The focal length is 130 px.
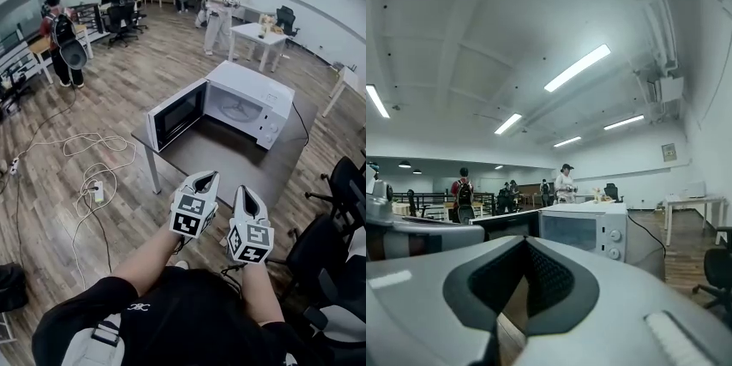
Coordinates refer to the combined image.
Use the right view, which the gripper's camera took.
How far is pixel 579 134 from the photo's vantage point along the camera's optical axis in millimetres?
5177

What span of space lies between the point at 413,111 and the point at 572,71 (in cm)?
484.2

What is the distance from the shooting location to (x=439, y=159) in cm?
335.0

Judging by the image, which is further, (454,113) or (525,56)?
(454,113)

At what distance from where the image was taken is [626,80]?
2.46m

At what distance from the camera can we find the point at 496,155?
4750mm

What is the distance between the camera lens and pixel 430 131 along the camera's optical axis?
3.03 metres

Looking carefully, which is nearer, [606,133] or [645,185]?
[645,185]

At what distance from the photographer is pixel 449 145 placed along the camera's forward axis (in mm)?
3528

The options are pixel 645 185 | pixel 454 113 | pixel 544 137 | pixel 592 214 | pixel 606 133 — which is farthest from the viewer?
pixel 544 137

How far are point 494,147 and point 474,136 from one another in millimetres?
861

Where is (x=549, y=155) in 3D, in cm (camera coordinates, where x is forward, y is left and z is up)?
(654.6, -1.6, 140.0)

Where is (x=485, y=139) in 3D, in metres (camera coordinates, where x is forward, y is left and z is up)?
(4.406, 2.401, 1.679)

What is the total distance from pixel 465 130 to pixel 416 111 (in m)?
1.83

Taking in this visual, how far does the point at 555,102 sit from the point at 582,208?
365.8cm

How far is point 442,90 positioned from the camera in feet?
7.15

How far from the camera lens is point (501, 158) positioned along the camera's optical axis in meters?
4.89

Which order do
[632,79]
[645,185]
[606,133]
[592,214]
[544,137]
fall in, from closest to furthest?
[592,214]
[632,79]
[645,185]
[606,133]
[544,137]

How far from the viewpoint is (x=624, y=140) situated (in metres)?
4.67

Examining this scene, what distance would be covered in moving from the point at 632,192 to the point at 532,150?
4.59 m

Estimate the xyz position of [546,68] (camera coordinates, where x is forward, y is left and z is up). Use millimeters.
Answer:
(2318, -29, 2542)

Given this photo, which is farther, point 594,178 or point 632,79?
point 594,178

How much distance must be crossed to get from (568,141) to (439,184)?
539.2cm
